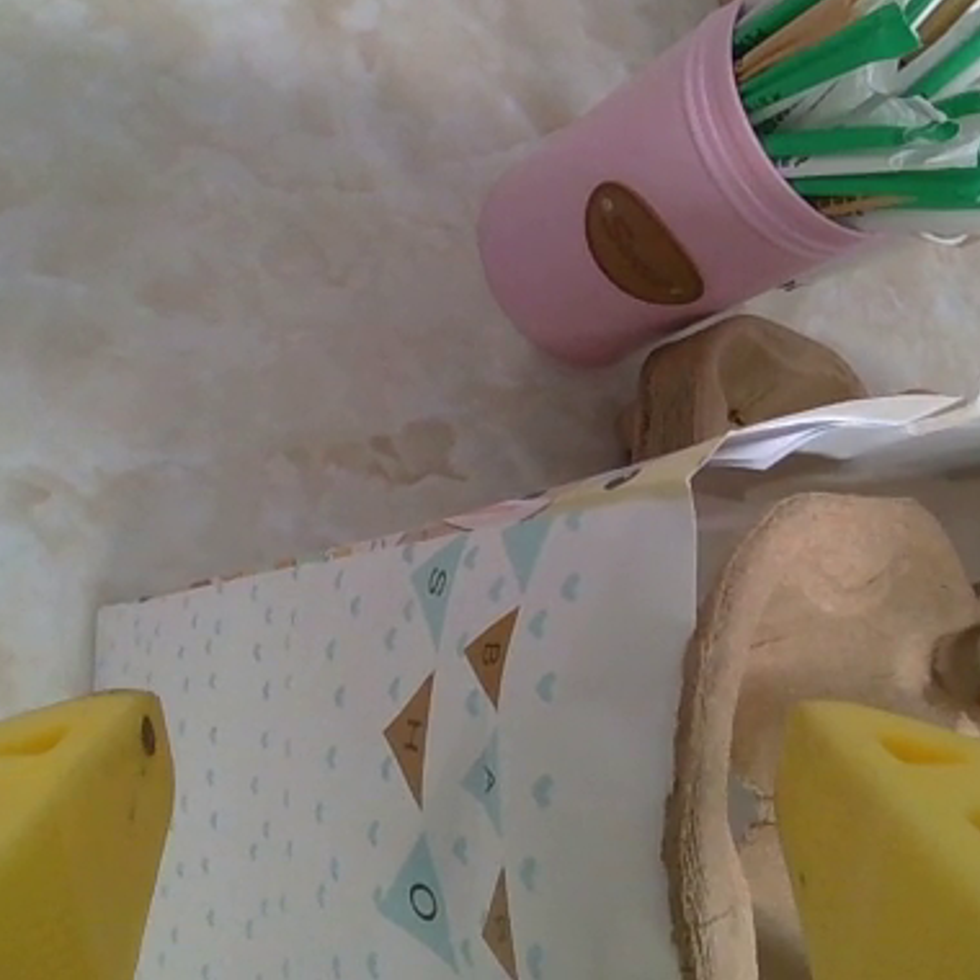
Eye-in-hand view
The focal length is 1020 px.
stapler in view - False
pink utensil cup in view - True
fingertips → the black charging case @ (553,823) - Not in the image
